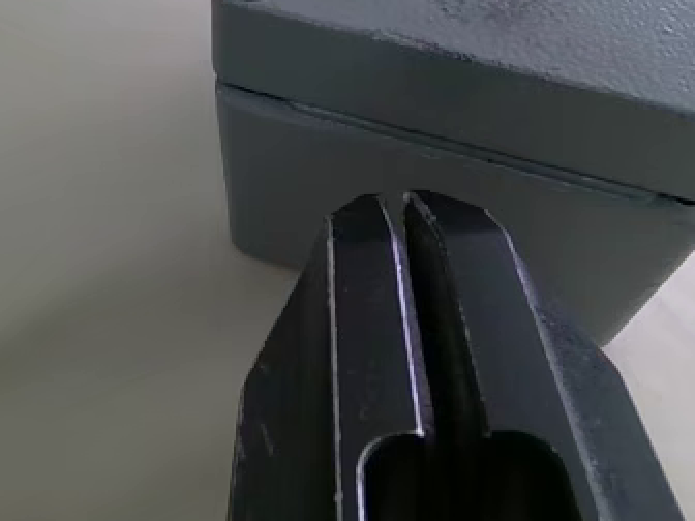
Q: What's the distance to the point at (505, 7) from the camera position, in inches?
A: About 3.8 inches
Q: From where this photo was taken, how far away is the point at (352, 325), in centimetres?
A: About 7.2 centimetres
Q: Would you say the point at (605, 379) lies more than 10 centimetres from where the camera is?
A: Nope
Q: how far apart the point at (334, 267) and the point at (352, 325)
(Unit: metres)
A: About 0.013 metres
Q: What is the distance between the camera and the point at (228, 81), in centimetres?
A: About 10.4 centimetres
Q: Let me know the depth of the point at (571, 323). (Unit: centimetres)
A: About 7.6 centimetres
